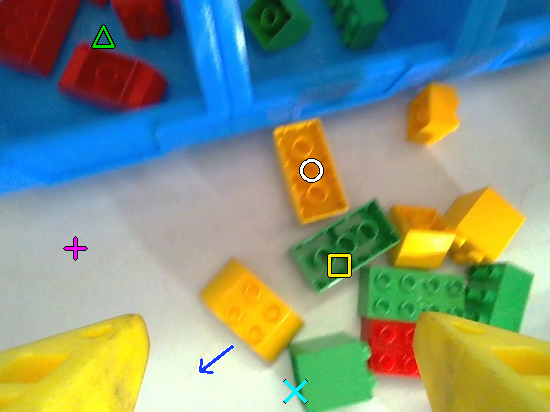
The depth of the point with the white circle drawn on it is 8.7 inches.
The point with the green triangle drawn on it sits 9.4 inches from the camera.
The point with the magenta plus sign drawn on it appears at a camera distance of 8.4 inches.
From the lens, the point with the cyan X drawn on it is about 8.3 inches away.
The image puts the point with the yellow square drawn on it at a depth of 8.3 inches.
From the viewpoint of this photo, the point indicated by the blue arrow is 8.1 inches away.
